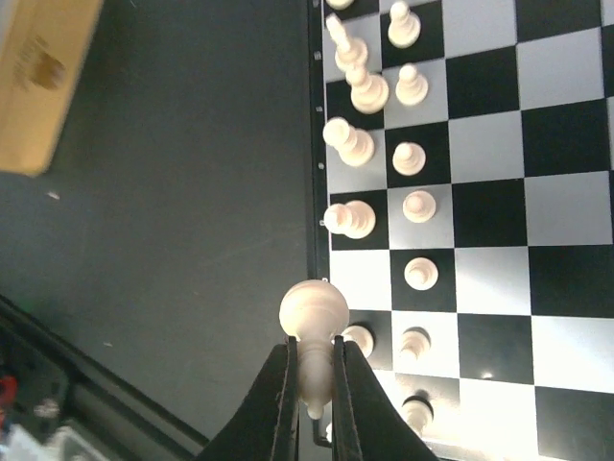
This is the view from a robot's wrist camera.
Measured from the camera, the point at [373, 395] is 6.4 centimetres away.
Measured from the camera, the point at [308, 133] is 21.4 centimetres away.
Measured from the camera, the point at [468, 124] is 18.0 centimetres away.
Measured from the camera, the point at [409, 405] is 18.5 centimetres away.
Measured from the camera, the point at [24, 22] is 26.7 centimetres away.
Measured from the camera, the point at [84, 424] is 29.9 centimetres away.
